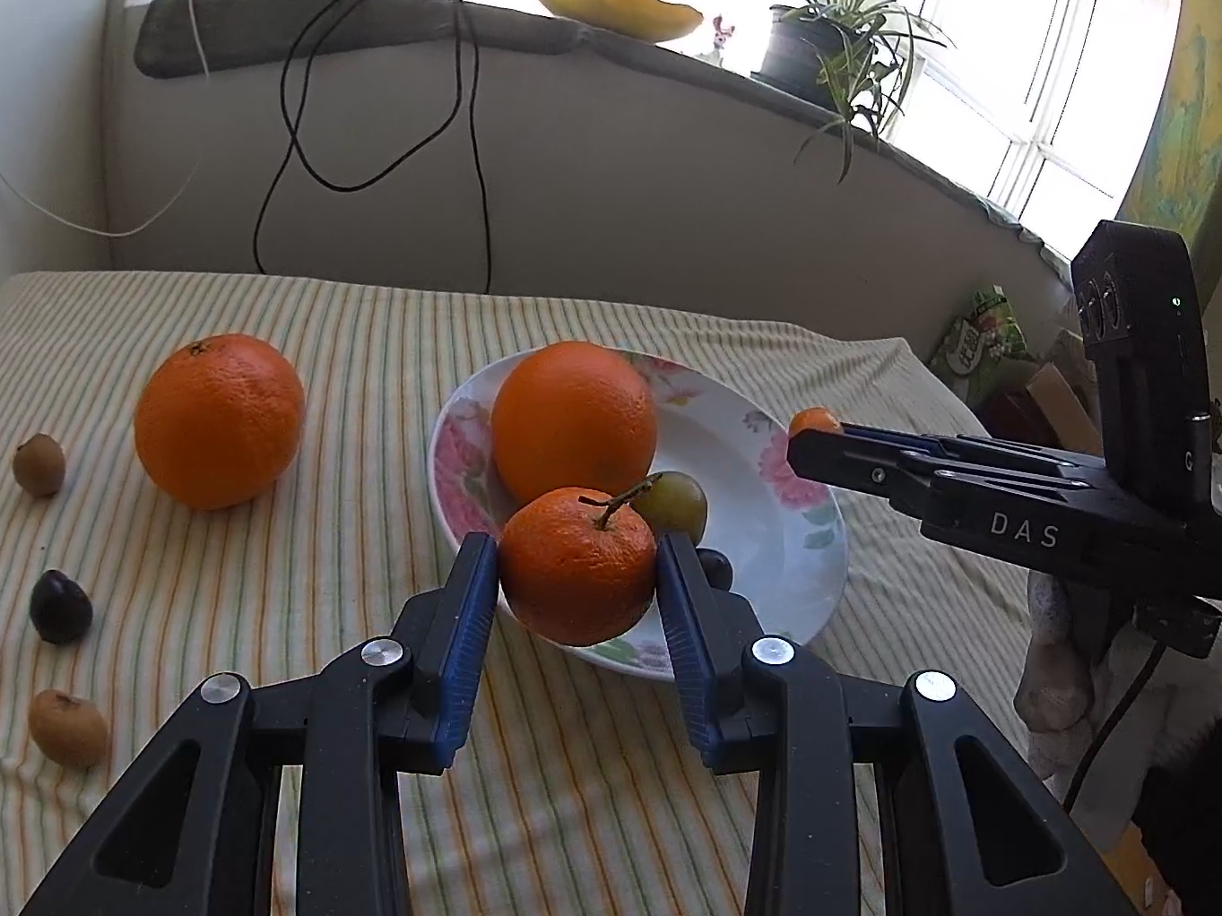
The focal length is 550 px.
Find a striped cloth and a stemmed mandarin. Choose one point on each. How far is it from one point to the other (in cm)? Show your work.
Striped cloth: at (141, 617), depth ≈ 13.5 cm
Stemmed mandarin: at (580, 568), depth ≈ 10.8 cm
Gap in the image plane ≈ 15.6 cm
Depth gap = 13.5 - 10.8 = 2.7 cm
Total distance = sqrt(gap in the image plane^2 + depth gap^2) = sqrt(15.6^2 + 2.7^2) = 15.8 cm
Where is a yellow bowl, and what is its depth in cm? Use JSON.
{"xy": [616, 4], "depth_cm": 40.4}
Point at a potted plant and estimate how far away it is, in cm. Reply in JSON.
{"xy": [840, 35], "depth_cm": 42.3}
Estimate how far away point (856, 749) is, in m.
0.063
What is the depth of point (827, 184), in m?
0.562
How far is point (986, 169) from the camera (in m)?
1.448
